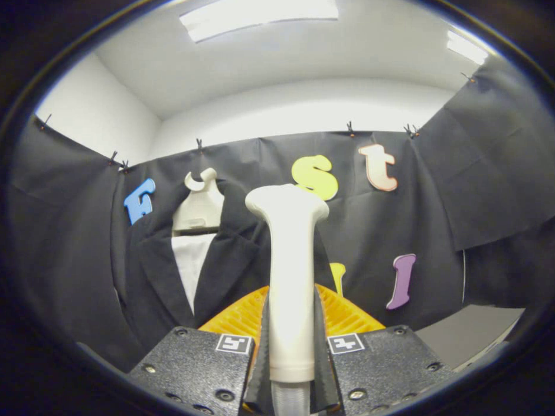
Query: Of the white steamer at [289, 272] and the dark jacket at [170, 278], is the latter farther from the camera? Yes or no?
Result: yes
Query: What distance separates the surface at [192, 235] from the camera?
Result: 32.4 cm
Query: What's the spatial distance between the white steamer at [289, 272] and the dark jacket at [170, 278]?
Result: 25.7 cm
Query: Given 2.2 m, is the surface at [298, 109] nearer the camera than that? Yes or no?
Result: yes
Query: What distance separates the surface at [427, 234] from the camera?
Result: 71.4 cm
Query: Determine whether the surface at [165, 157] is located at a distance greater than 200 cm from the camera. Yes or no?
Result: no
